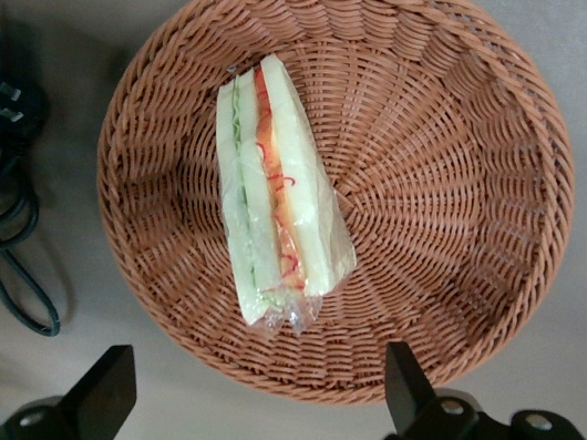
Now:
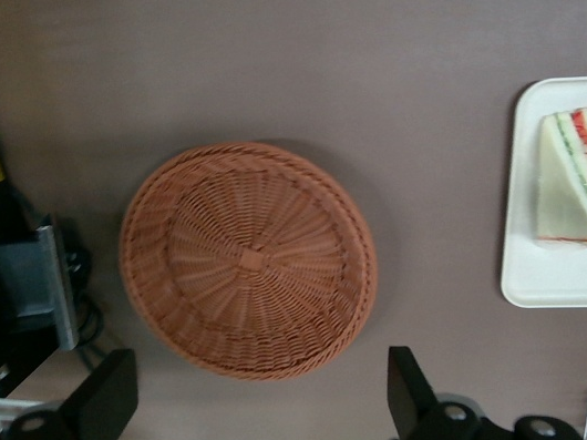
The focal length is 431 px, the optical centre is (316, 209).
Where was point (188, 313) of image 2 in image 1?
[186, 252]
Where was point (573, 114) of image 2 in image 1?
out of view
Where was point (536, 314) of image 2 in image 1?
out of view
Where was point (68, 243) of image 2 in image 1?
[11, 67]
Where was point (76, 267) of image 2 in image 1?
[16, 116]
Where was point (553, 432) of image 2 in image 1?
on the gripper
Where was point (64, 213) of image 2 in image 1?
[21, 12]
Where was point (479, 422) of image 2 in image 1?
on the gripper
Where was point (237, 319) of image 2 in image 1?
hidden
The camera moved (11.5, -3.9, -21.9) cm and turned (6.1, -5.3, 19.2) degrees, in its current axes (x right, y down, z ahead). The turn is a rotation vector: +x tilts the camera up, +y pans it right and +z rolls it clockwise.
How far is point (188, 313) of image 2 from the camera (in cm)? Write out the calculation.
Same point in image 1: (186, 252)
Lens distortion: small
With the camera's turn undone = (186, 252) rotated by (-6.1, 5.3, -19.2) degrees = (254, 331)
Parallax in x = 254 − 188 = 66 px
Pixels from centre = 254 − 316 = -62 px
Depth = (focal length × move right − pixels from centre × move ahead) ÷ parallax = (431 × 11.5 − (-62) × (-21.9)) ÷ 66 = (4956.5 − 1357.8) ÷ 66 = 3598.7 ÷ 66 = 54.5 cm
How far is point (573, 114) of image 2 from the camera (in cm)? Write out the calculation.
Same point in image 1: out of view, so can't triangulate
Estimated depth ≈ 45.0 cm
